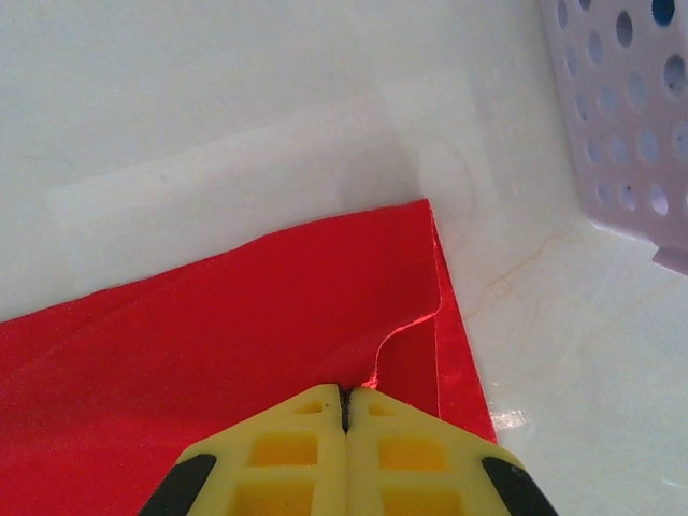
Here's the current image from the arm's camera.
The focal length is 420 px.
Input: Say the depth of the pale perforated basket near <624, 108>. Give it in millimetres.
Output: About 114 mm.
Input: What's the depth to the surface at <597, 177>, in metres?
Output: About 0.14 m.
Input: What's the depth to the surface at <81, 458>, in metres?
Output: About 0.19 m.
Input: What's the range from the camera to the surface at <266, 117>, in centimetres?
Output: About 17 cm.
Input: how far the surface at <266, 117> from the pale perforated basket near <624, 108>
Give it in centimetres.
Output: About 12 cm.
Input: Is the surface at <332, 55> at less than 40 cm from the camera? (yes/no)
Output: Yes.
